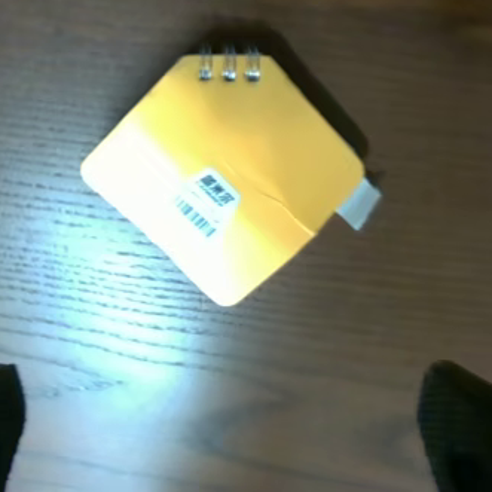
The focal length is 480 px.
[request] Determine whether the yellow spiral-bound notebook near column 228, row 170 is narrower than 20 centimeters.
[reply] yep
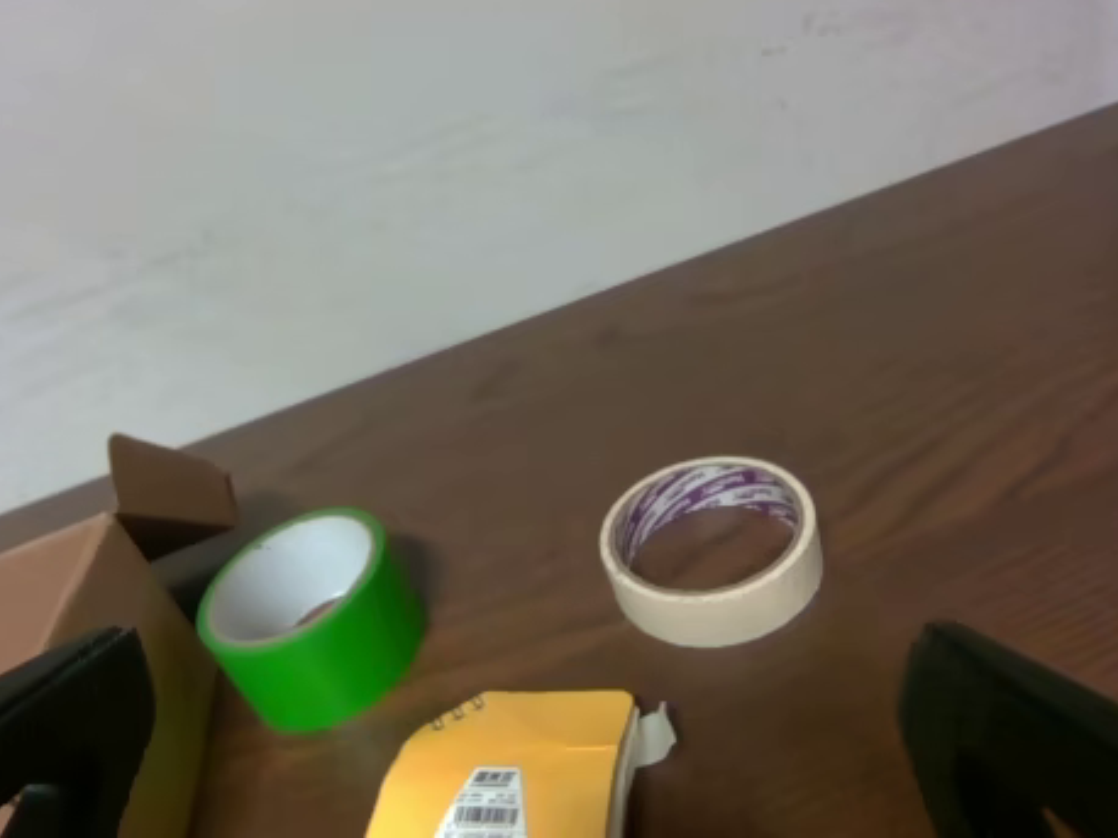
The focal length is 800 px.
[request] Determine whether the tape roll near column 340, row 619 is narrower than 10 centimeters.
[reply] yep
